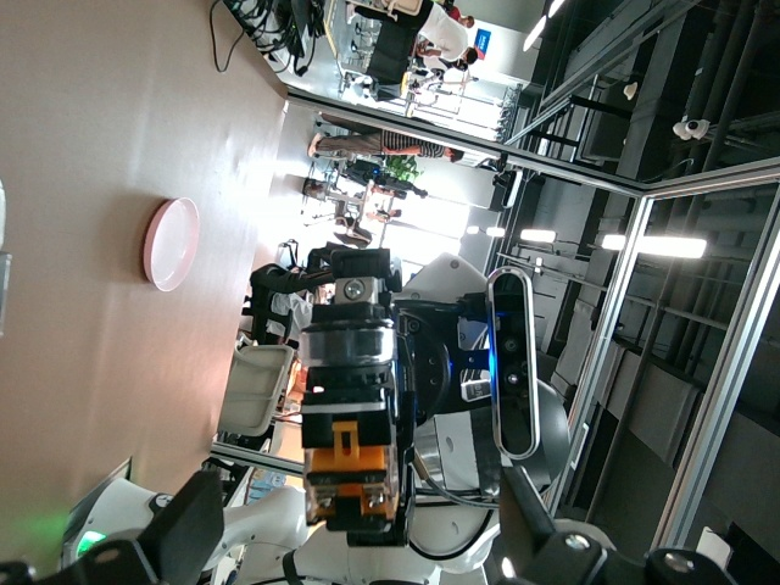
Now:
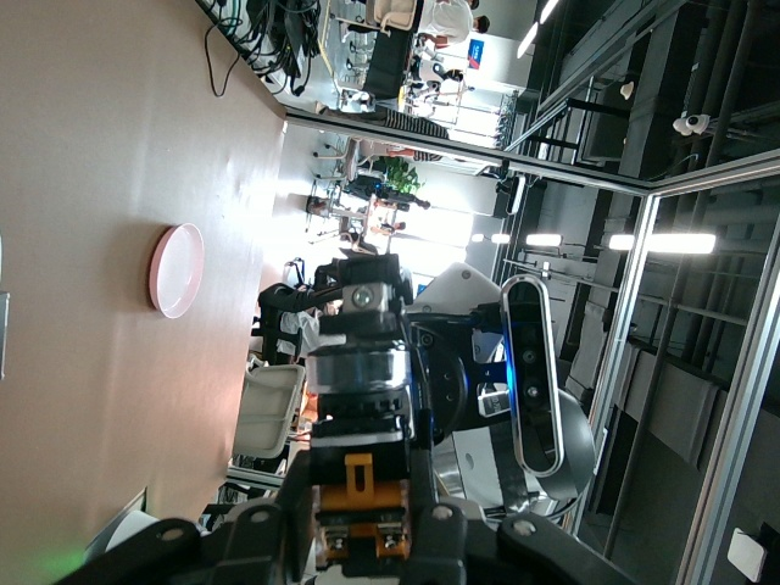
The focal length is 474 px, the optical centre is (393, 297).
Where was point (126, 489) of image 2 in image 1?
[111, 457]
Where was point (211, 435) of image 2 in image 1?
[197, 409]
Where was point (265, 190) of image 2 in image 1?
[262, 169]
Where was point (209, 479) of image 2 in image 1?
[193, 452]
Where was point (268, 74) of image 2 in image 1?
[272, 52]
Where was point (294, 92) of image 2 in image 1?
[297, 71]
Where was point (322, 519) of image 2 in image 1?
moved
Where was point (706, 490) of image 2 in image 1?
[677, 486]
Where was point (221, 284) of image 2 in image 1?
[214, 260]
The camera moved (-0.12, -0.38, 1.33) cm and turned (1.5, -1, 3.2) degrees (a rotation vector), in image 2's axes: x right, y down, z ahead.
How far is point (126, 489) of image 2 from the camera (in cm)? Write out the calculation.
Match in image 1: (111, 457)
Lens distortion: small
With the camera's turn undone = (111, 457) rotated by (-1.5, 1, -3.2) degrees = (129, 485)
Disparity in y = 485 - 489 = -4 px, too small to triangulate
Depth by eye ≈ 86.1 cm
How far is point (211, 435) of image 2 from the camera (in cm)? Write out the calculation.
Match in image 1: (197, 409)
Lens distortion: small
With the camera's turn undone = (197, 409) rotated by (-1.5, 1, -3.2) degrees = (212, 432)
Disparity in y = 432 - 435 = -3 px, too small to triangulate
Depth by eye ≈ 129.9 cm
